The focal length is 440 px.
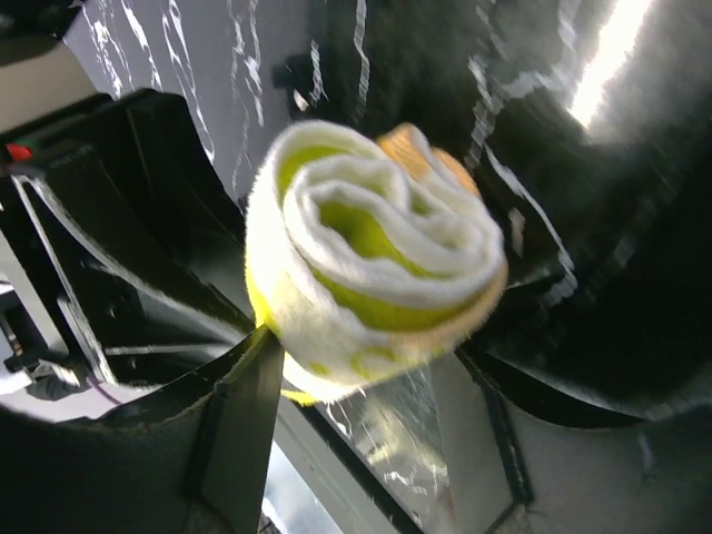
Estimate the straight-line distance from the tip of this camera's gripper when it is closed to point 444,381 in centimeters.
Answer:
3.9

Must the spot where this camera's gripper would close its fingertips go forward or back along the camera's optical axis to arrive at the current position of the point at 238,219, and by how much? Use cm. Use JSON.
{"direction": "forward", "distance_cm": 3.6}

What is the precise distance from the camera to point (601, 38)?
76 millimetres

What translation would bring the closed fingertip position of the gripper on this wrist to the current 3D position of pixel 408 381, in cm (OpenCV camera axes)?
(2.2, 2.6, 3.3)

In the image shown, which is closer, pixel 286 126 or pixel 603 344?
pixel 603 344

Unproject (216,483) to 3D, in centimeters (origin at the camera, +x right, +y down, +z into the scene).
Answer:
(-2.6, 3.8, 7.8)

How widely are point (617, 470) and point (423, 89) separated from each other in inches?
3.73

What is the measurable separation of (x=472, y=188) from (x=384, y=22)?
4.8cm

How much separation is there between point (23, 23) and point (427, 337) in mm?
152

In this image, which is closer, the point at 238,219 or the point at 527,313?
the point at 527,313

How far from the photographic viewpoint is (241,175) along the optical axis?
0.220 meters

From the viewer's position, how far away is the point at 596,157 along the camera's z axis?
8.6 centimetres

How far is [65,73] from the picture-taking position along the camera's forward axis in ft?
0.497

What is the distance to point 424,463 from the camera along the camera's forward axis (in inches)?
8.07

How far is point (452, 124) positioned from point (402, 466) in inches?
7.17

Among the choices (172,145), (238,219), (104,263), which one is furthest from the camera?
(238,219)

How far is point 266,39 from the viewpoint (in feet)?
0.503

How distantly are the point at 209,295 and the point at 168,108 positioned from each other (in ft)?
0.234

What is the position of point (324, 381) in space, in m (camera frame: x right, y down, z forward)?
(-0.010, 0.031, 0.122)

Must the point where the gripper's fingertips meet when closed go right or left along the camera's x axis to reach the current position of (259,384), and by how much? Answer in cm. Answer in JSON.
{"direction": "left", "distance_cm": 2.4}

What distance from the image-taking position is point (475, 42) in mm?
95

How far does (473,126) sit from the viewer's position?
10.4 centimetres

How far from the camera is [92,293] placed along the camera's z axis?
14.7 centimetres

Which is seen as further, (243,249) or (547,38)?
(243,249)

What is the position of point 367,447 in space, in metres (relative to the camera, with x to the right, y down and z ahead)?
(0.004, 0.103, 0.253)

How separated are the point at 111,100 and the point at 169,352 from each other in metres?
0.099

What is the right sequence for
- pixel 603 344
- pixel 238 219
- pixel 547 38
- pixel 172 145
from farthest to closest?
pixel 238 219, pixel 172 145, pixel 603 344, pixel 547 38
